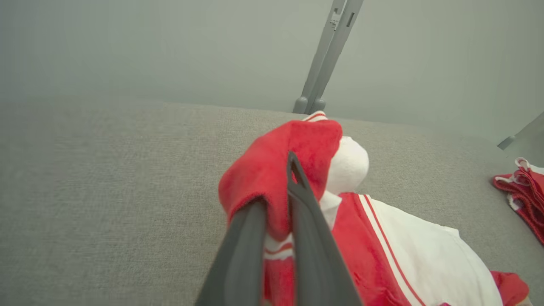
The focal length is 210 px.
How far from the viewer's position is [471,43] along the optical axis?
60.8cm

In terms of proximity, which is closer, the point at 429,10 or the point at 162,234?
the point at 162,234

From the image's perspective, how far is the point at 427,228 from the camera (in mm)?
244

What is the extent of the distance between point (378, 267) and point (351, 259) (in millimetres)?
29

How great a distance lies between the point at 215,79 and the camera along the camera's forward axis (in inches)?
23.48

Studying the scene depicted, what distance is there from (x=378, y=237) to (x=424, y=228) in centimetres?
6.8

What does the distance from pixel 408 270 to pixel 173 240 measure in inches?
9.12

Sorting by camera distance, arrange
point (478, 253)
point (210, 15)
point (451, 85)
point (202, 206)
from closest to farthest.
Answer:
point (202, 206)
point (478, 253)
point (210, 15)
point (451, 85)

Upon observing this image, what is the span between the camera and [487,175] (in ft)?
1.238

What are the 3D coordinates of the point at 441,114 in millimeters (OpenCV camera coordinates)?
(681, -127, 812)

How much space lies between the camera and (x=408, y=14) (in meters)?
0.538

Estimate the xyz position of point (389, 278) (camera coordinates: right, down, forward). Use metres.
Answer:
(0.115, 0.128, 0.196)

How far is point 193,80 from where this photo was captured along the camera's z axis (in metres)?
0.589

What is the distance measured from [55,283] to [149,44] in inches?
20.70

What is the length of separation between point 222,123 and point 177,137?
0.073 m

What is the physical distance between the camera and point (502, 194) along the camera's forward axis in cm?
34.5

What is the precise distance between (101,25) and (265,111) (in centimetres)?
44.6

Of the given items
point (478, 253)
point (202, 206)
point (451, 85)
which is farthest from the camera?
point (451, 85)

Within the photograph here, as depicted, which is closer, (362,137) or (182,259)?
(182,259)

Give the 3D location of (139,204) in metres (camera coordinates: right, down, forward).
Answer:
(-0.133, 0.059, 0.206)

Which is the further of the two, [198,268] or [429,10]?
[429,10]

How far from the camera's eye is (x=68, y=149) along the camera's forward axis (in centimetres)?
23.6

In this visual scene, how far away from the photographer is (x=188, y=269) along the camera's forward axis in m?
0.177
